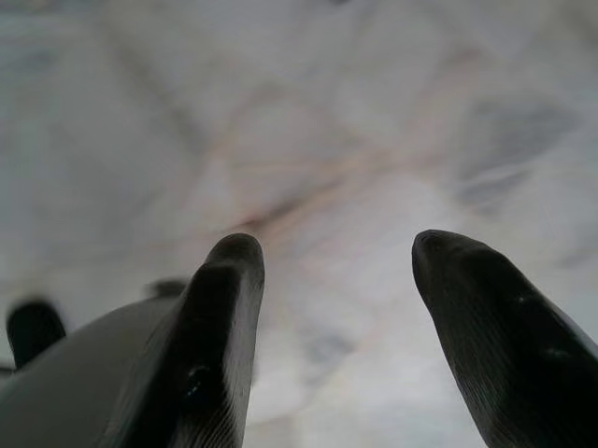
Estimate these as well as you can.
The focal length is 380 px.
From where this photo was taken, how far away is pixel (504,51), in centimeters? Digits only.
77.2
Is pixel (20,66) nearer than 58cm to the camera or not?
No
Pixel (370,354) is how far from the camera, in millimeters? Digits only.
647
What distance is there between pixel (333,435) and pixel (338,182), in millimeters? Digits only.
434
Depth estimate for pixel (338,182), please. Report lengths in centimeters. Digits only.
66.7
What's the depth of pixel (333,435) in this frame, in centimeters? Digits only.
63.5
